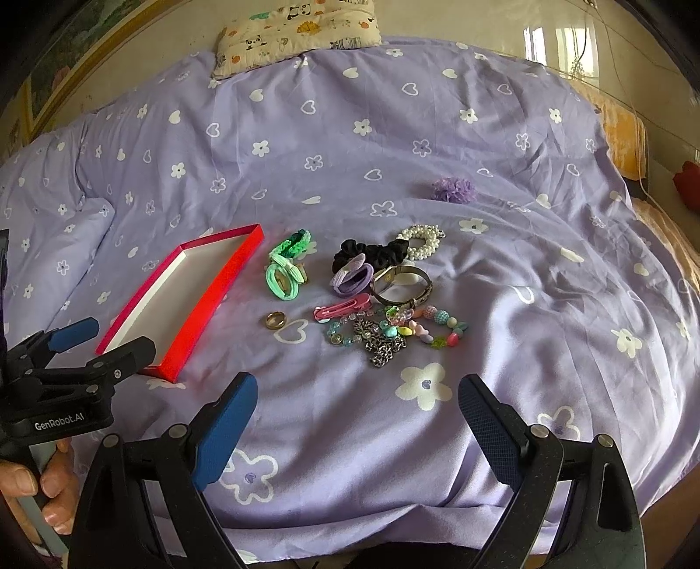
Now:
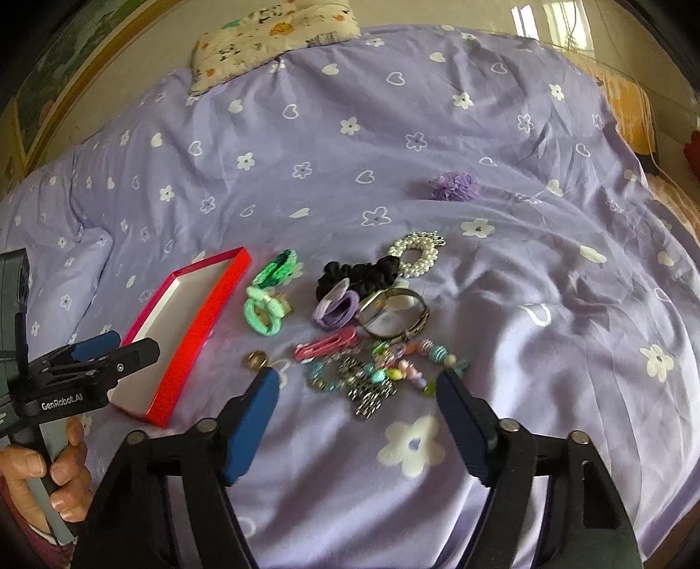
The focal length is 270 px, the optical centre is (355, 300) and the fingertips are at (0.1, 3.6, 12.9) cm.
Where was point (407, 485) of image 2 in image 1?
[423, 416]
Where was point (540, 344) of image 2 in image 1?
[525, 315]
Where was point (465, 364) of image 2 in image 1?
[464, 326]
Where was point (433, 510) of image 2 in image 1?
[447, 438]
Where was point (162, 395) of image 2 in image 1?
[175, 350]
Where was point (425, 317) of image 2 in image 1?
[429, 290]
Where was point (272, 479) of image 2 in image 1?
[294, 420]
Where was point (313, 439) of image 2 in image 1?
[334, 383]
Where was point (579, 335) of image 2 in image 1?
[557, 312]
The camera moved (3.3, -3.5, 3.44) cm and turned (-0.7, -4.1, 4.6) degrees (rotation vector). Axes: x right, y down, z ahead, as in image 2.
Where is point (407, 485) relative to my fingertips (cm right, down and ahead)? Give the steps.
In image 1: (423, 416)
Lens distortion: too large to triangulate
Depth by eye ≈ 13.0 cm
Right of the camera ≈ 3.1 cm
Down from the camera ≈ 10.9 cm
Offset = (right, down, depth) − fingertips = (3.1, 10.9, 13.0) − (0.1, 3.6, 12.9) = (3.0, 7.3, 0.1) cm
Is that point where the fingertips would close? no
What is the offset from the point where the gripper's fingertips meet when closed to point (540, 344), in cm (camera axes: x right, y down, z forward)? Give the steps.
In image 1: (525, 315)
Lens distortion: too large to triangulate
Depth by eye ≈ 16.8 cm
Right of the camera ≈ 14.0 cm
Down from the camera ≈ 3.3 cm
Offset = (right, down, depth) − fingertips = (14.0, 3.3, 16.8) − (0.1, 3.6, 12.9) = (13.9, -0.3, 3.9) cm
Is that point where the fingertips would close? no
